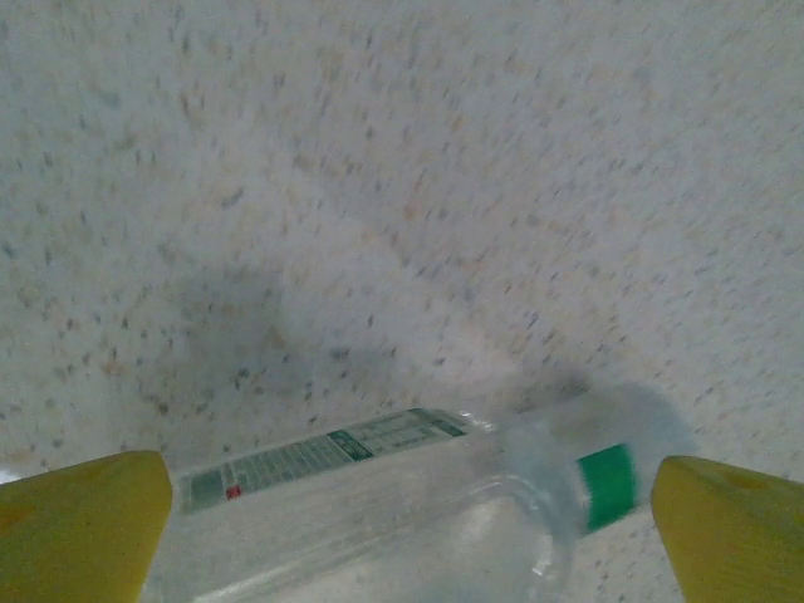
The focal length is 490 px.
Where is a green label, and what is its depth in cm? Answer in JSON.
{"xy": [607, 470], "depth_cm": 14.2}
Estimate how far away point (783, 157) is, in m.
0.225
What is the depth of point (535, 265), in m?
0.184
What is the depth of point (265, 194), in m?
0.152
